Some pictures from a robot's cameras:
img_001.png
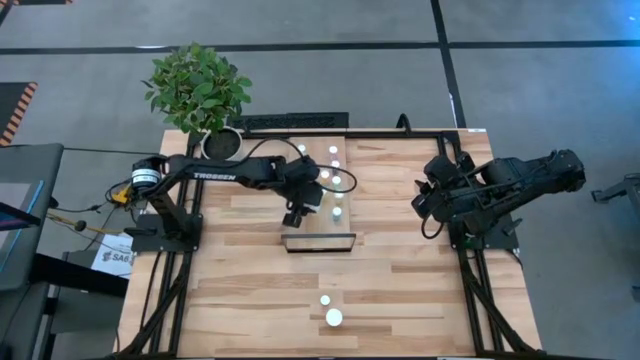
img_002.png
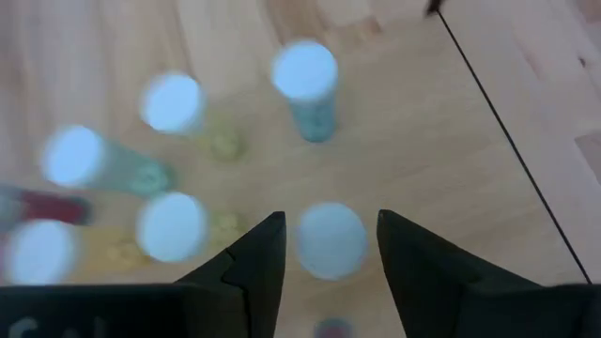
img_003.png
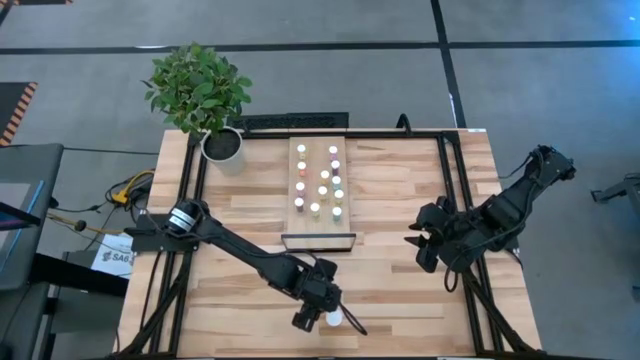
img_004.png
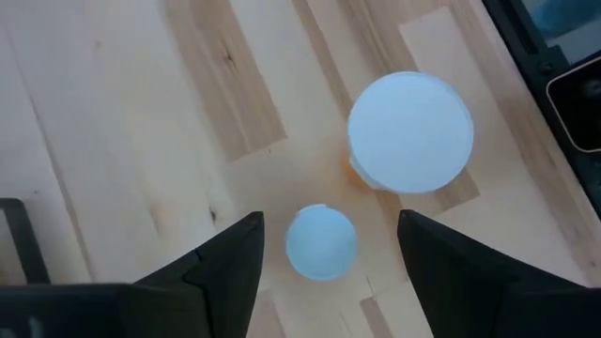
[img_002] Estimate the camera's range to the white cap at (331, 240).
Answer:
105 millimetres
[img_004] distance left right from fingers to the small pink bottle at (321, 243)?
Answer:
4 millimetres left
